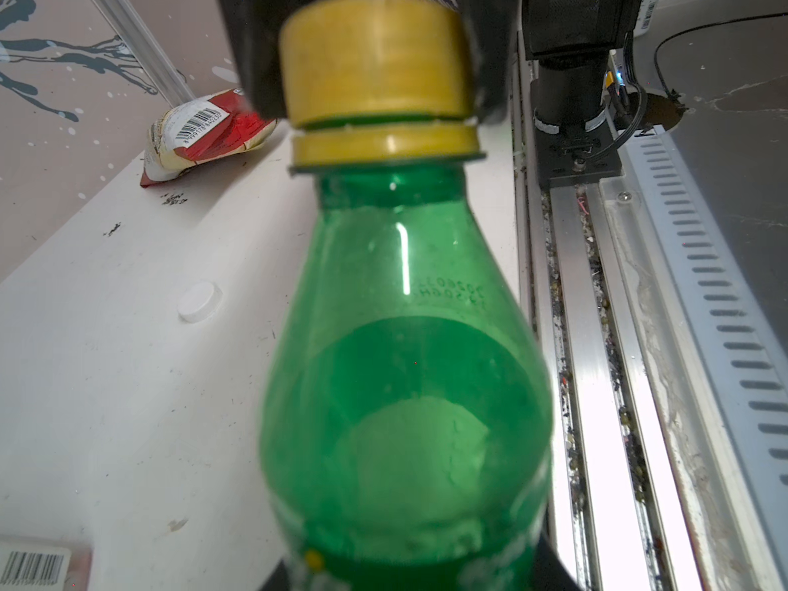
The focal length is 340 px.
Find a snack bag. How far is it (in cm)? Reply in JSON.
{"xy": [212, 128], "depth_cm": 40.5}
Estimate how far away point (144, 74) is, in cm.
70.9
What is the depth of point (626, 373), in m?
0.21
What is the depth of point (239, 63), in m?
0.05
